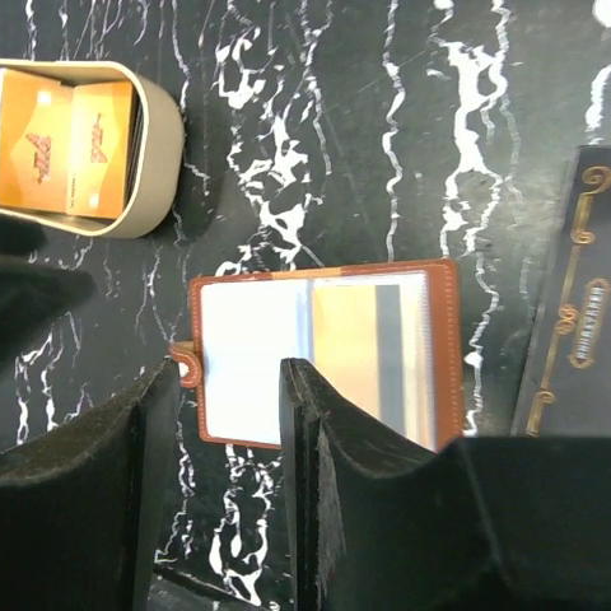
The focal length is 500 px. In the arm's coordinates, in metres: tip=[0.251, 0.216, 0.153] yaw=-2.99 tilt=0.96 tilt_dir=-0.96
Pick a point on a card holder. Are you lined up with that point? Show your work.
Card holder: at (346, 318)
Going straight down, the gripper lands at: (364, 332)
Error right in the picture ≈ -0.009 m
Error up in the picture ≈ 0.006 m
Picture right, in the arm's axes = (cos(yaw), sin(yaw)) = (cos(-2.99), sin(-2.99)) = (-0.989, -0.151)
Picture up, in the arm's axes = (-sin(yaw), cos(yaw)) = (0.151, -0.989)
Move = error right * picture right + error up * picture up = -0.009 * (-0.989, -0.151) + 0.006 * (0.151, -0.989) = (0.010, -0.005) m
Goal = tip + move = (0.251, 0.216) + (0.010, -0.005) = (0.261, 0.211) m
Distance to move = sqrt(0.010^2 + (-0.005)^2) = 0.011 m
Lined up (within 0.02 m)? 0.011 < 0.02, so yes
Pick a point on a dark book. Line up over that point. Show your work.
Dark book: at (592, 374)
Going straight down, the gripper lands at: (364, 332)
Error right in the picture ≈ 0.101 m
Error up in the picture ≈ -0.013 m
Picture right, in the arm's axes = (cos(yaw), sin(yaw)) = (cos(-2.99), sin(-2.99)) = (-0.989, -0.151)
Picture up, in the arm's axes = (-sin(yaw), cos(yaw)) = (0.151, -0.989)
Move = error right * picture right + error up * picture up = 0.101 * (-0.989, -0.151) + (-0.013) * (0.151, -0.989) = (-0.102, -0.002) m
Goal = tip + move = (0.251, 0.216) + (-0.102, -0.002) = (0.149, 0.214) m
Distance to move = sqrt((-0.102)^2 + (-0.002)^2) = 0.102 m
Lined up to begin with (within 0.02 m)? 0.102 >= 0.02, so no
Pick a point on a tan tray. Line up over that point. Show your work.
Tan tray: at (148, 204)
Going straight down, the gripper lands at: (364, 332)
Error right in the picture ≈ -0.125 m
Error up in the picture ≈ 0.072 m
Picture right, in the arm's axes = (cos(yaw), sin(yaw)) = (cos(-2.99), sin(-2.99)) = (-0.989, -0.151)
Picture up, in the arm's axes = (-sin(yaw), cos(yaw)) = (0.151, -0.989)
Move = error right * picture right + error up * picture up = -0.125 * (-0.989, -0.151) + 0.072 * (0.151, -0.989) = (0.134, -0.052) m
Goal = tip + move = (0.251, 0.216) + (0.134, -0.052) = (0.385, 0.164) m
Distance to move = sqrt(0.134^2 + (-0.052)^2) = 0.144 m
Lined up to begin with (within 0.02 m)? 0.144 >= 0.02, so no
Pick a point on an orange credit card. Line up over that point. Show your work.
Orange credit card: at (103, 107)
Going straight down, the gripper lands at: (364, 332)
Error right in the picture ≈ -0.168 m
Error up in the picture ≈ 0.137 m
Picture right, in the arm's axes = (cos(yaw), sin(yaw)) = (cos(-2.99), sin(-2.99)) = (-0.989, -0.151)
Picture up, in the arm's axes = (-sin(yaw), cos(yaw)) = (0.151, -0.989)
Move = error right * picture right + error up * picture up = -0.168 * (-0.989, -0.151) + 0.137 * (0.151, -0.989) = (0.187, -0.110) m
Goal = tip + move = (0.251, 0.216) + (0.187, -0.110) = (0.438, 0.106) m
Distance to move = sqrt(0.187^2 + (-0.110)^2) = 0.217 m
Lined up to begin with (within 0.02 m)? 0.217 >= 0.02, so no
